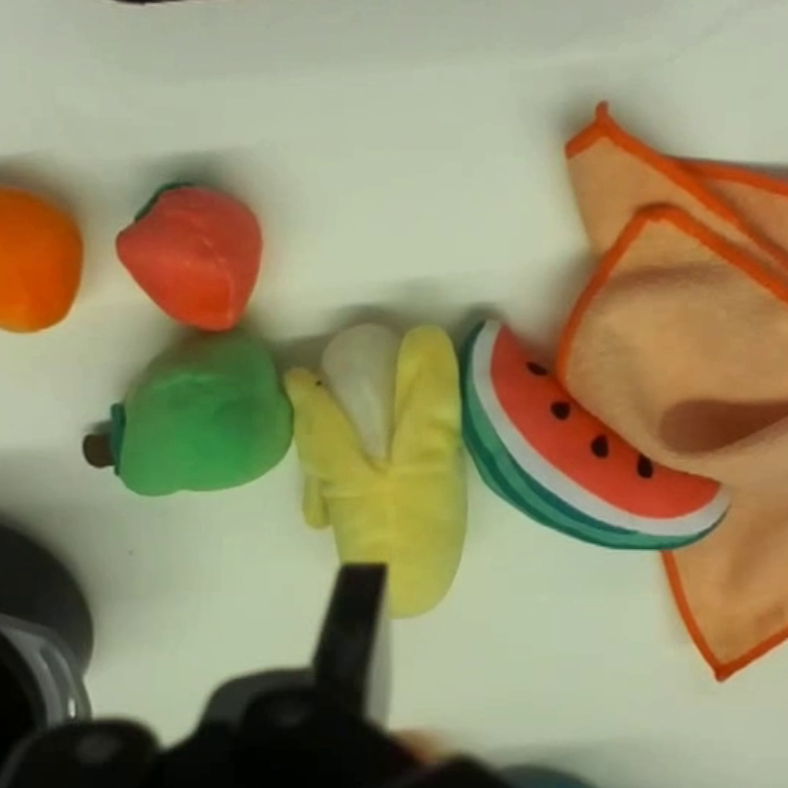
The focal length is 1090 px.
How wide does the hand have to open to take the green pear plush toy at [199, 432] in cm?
About 7.8 centimetres.
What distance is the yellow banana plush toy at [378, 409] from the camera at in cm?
About 43.4 centimetres.
